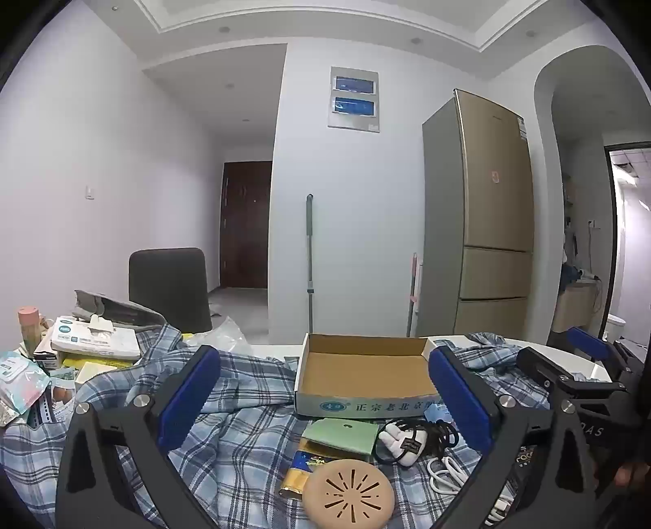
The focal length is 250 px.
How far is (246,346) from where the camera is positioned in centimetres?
42.5

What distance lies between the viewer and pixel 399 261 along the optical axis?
1.501 metres

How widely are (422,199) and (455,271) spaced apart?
1.876 ft

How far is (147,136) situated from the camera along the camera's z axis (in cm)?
155.1

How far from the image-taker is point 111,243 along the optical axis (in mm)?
1362

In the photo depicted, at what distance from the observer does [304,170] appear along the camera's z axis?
54.43 inches

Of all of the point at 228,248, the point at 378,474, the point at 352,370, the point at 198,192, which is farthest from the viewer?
the point at 228,248

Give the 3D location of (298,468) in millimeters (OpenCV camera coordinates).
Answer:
(-25, 182, 183)

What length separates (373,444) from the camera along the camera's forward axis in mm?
208

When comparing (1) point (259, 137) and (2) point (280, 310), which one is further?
(1) point (259, 137)

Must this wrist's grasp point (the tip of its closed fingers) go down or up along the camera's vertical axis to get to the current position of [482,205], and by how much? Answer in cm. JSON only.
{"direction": "up", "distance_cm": 36.1}

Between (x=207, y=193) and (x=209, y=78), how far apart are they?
1.859 m

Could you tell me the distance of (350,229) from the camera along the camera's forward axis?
4.765 ft

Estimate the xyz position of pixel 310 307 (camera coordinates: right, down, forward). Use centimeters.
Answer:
(-8.8, 19.1, 147.5)

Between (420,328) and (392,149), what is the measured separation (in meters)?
1.153

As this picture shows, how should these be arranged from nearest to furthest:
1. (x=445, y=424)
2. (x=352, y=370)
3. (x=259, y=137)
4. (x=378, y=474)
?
(x=378, y=474)
(x=445, y=424)
(x=352, y=370)
(x=259, y=137)

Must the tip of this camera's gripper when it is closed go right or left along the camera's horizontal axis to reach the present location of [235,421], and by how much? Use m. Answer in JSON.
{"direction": "left", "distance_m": 0.109}

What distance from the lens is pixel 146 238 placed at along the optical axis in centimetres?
185.8

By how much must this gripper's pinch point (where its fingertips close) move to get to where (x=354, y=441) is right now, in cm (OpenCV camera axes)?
(2.9, 13.1, 7.7)

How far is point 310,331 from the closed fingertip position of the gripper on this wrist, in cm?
141.2

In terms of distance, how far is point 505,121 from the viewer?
2.955 feet

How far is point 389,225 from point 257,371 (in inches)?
51.31

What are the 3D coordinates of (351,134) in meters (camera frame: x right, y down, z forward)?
(0.164, -0.862, 1.364)

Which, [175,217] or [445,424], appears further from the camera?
[175,217]

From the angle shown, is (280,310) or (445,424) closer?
(445,424)

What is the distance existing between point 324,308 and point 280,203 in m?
0.677

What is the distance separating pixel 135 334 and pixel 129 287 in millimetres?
645
